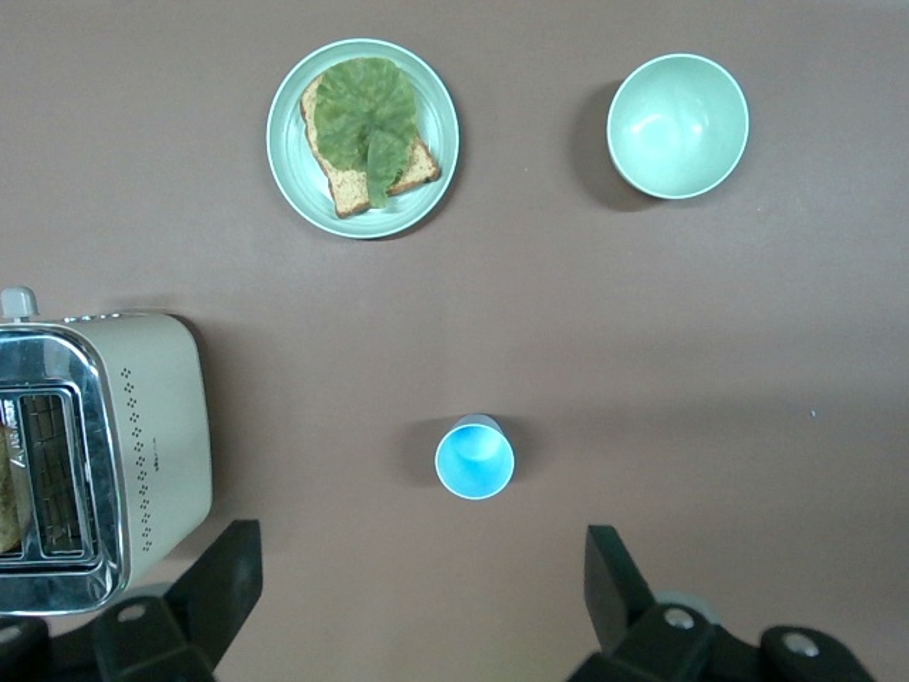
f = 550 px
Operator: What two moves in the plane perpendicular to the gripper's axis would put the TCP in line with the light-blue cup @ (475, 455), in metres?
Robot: Shift 0.027 metres to the right and 0.094 metres down.
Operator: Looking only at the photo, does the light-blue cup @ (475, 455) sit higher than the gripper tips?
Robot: Yes.
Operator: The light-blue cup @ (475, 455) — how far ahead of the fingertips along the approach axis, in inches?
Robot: 17.0 inches.
